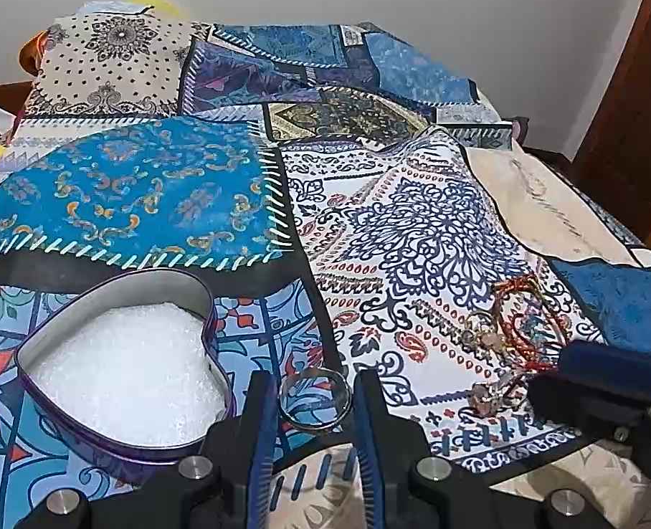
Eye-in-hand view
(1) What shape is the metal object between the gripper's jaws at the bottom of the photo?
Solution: Ring
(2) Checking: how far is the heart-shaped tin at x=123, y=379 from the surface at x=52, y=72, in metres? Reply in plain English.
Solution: Measured in 3D, the distance from the heart-shaped tin at x=123, y=379 to the surface at x=52, y=72 is 0.535 metres.
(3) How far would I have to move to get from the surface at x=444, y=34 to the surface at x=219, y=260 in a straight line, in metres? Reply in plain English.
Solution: distance from the surface at x=444, y=34 to the surface at x=219, y=260 is roughly 1.642 metres
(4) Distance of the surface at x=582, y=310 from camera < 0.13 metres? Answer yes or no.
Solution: no
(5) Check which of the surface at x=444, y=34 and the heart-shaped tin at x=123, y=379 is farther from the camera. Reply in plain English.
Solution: Between the surface at x=444, y=34 and the heart-shaped tin at x=123, y=379, the greater distance from the camera belongs to the surface at x=444, y=34.
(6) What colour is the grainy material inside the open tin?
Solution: White
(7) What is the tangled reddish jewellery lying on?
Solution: The jewellery is lying on the patterned patchwork fabric.
